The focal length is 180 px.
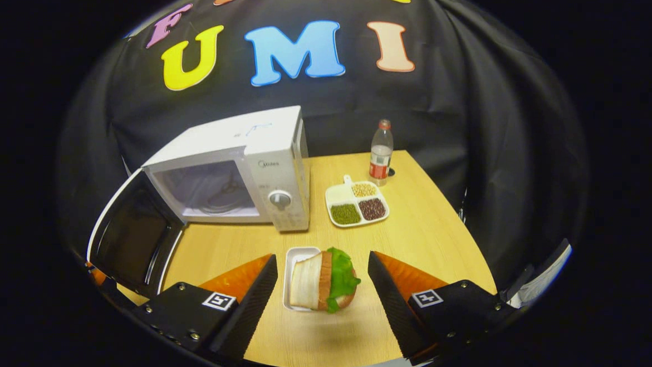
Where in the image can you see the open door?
[130, 239]

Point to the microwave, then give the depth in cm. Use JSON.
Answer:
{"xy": [241, 166], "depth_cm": 30.2}

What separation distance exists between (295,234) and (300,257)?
8.5 centimetres

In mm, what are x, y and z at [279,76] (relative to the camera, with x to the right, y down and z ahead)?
(-164, -434, 514)

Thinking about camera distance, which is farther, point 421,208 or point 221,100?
point 221,100

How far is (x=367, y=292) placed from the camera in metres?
0.278

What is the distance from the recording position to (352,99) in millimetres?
598

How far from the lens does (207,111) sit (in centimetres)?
52.7

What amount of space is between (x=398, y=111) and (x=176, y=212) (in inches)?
35.02

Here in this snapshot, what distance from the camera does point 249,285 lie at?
8.9 cm

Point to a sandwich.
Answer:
[322,280]

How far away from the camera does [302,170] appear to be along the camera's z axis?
0.390 metres

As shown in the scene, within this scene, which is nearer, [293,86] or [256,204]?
[256,204]

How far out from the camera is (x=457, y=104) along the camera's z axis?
1.836ft

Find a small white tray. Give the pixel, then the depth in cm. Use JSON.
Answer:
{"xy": [297, 252], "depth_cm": 34.6}

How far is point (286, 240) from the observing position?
404 millimetres

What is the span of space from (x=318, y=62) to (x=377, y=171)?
0.483 metres

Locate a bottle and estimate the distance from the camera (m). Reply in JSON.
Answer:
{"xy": [380, 155], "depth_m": 0.464}

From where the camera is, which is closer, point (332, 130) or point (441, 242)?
point (441, 242)

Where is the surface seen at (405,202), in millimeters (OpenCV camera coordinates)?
(226, 61, 468)

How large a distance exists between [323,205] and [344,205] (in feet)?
0.196

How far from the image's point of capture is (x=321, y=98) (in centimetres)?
58.8
